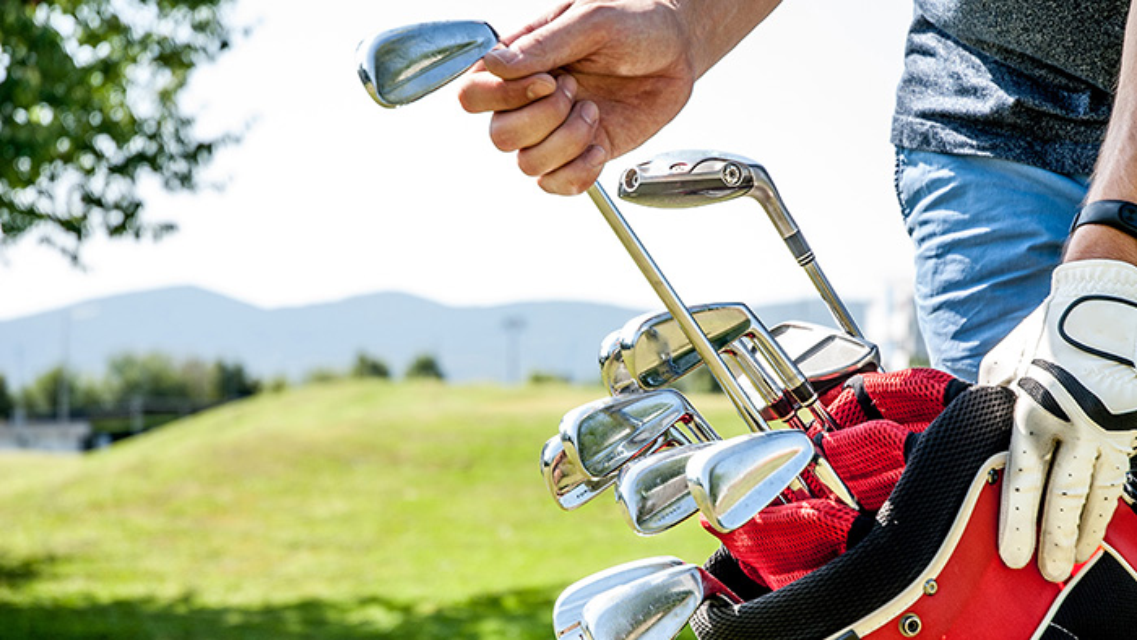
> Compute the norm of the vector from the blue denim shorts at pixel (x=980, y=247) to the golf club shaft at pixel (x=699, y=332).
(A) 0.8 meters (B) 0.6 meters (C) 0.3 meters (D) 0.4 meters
C
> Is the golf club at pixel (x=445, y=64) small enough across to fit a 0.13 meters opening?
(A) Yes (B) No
A
